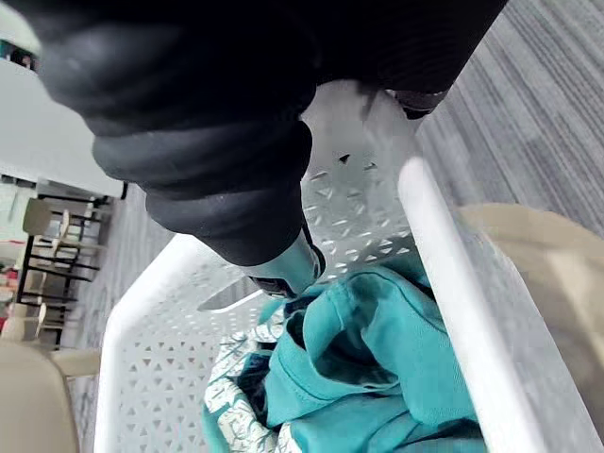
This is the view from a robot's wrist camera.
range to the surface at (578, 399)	0.111 m
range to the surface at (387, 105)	0.091 m
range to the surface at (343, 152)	0.100 m
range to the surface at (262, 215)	0.064 m
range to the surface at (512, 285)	0.113 m
